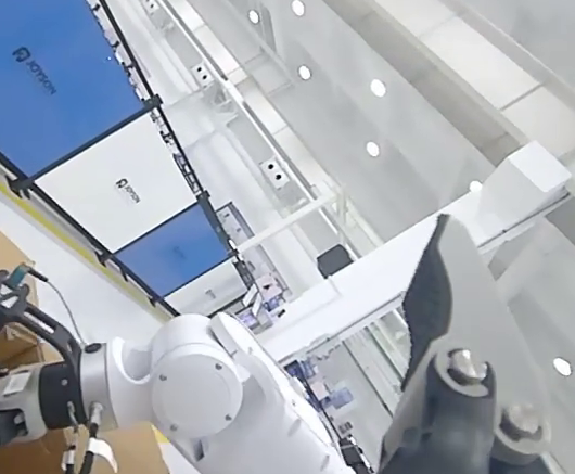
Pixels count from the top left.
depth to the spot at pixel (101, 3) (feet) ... 8
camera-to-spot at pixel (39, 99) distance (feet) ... 9
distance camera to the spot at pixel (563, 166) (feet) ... 27
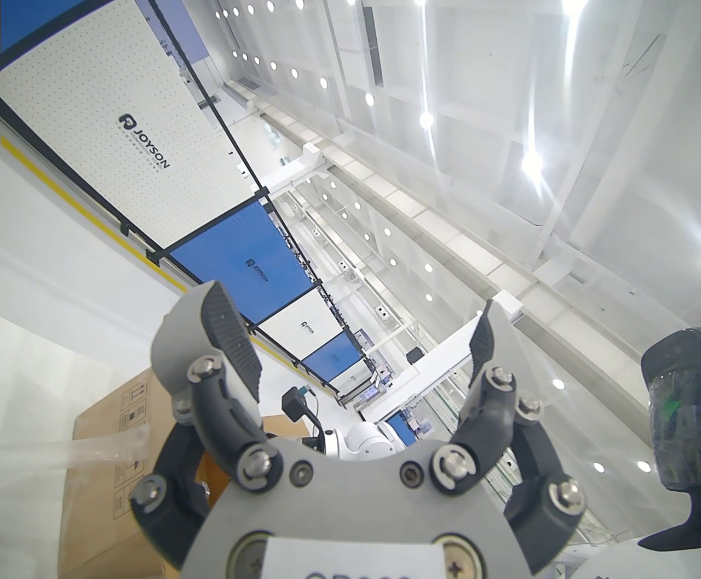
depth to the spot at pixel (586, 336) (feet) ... 23
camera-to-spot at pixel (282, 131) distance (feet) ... 41
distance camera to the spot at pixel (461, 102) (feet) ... 26
